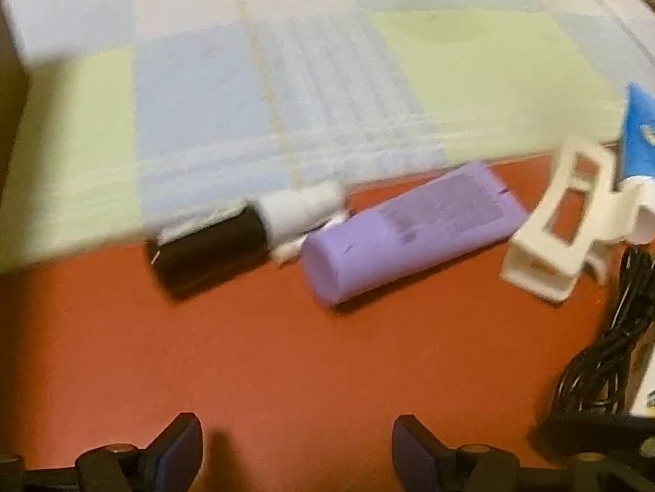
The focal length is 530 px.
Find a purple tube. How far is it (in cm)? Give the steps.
Location: (464, 211)
Endpoints: (396, 197), (427, 268)
Apparent span = √((427 - 396)² + (268 - 197)²) = 77 px
Physical span ≈ 3.1 cm
Depth = focal length · physical span / apparent span = 530 · 3.1 / 77 = 21.3 cm
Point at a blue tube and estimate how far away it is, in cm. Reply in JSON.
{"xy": [650, 134], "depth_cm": 25.9}
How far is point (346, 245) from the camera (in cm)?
19.2
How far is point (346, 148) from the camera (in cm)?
24.7
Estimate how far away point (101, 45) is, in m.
0.284
